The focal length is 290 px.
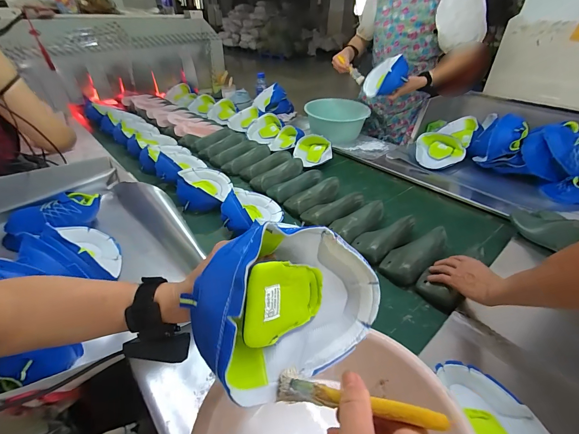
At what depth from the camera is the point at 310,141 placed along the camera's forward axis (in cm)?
131.2

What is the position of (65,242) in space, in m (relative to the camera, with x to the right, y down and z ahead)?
(-0.452, 0.051, 0.591)

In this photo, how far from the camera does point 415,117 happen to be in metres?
1.41

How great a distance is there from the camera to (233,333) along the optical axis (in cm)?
24.9

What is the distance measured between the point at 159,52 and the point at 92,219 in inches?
64.26

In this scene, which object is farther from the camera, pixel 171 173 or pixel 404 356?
pixel 171 173

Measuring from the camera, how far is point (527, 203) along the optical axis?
3.469 ft

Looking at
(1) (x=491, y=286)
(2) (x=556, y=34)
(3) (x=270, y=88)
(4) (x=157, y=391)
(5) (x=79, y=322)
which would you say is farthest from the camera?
(3) (x=270, y=88)

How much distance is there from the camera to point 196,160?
1.19 m

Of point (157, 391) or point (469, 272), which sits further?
point (469, 272)

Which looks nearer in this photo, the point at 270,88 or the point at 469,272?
the point at 469,272

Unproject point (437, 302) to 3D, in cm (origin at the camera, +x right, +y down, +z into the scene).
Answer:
(32.8, 19.0, 65.2)

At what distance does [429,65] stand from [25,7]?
198.6cm

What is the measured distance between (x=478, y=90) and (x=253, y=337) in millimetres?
1692

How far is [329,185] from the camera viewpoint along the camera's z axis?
39.34 inches

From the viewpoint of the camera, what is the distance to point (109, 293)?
1.050 ft

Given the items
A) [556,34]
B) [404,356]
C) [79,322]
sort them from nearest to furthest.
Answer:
[79,322], [404,356], [556,34]

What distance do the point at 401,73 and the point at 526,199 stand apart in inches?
26.28

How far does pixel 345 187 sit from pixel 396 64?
549 mm

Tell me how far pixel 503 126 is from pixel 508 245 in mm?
458

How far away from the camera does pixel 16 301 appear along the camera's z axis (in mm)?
297

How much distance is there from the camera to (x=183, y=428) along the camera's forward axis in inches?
16.93

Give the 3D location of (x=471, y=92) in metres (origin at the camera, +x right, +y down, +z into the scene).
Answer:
(0.885, -0.604, 1.427)
